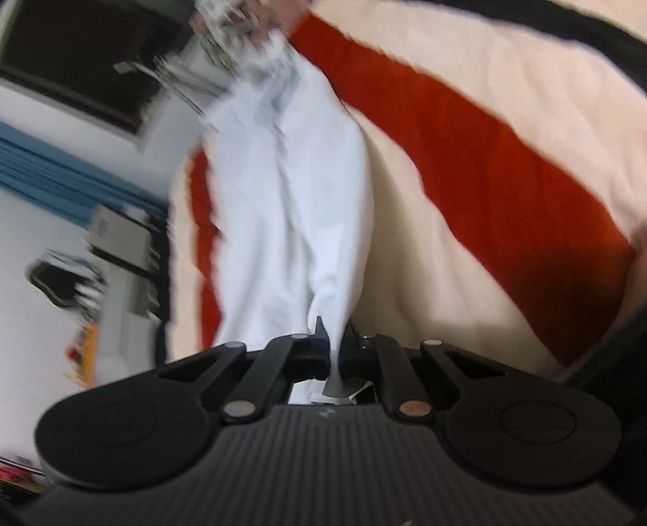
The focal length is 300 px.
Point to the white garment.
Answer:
(291, 202)

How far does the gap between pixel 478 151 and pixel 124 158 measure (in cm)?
209.9

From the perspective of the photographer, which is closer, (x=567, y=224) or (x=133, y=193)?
(x=567, y=224)

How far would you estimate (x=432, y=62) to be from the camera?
0.27 m

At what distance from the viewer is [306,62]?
443mm

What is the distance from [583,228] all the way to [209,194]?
613mm

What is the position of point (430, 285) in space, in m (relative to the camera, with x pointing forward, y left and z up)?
(0.204, -0.071, -0.023)

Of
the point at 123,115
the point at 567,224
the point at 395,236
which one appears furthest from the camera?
the point at 123,115

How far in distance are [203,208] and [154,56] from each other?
1547 mm

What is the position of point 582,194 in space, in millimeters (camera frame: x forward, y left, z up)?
(137, -159, 37)

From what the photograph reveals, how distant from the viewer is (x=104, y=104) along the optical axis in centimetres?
135.7

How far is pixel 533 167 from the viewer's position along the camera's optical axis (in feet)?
0.55

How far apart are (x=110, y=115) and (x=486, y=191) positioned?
2.14m

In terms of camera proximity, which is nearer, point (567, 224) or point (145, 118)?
point (567, 224)

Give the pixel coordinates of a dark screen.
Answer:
(81, 60)

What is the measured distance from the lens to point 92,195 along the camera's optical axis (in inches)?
60.58

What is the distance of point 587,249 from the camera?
0.13 m

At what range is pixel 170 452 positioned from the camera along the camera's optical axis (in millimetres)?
42

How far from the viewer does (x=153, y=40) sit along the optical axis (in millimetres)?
1235
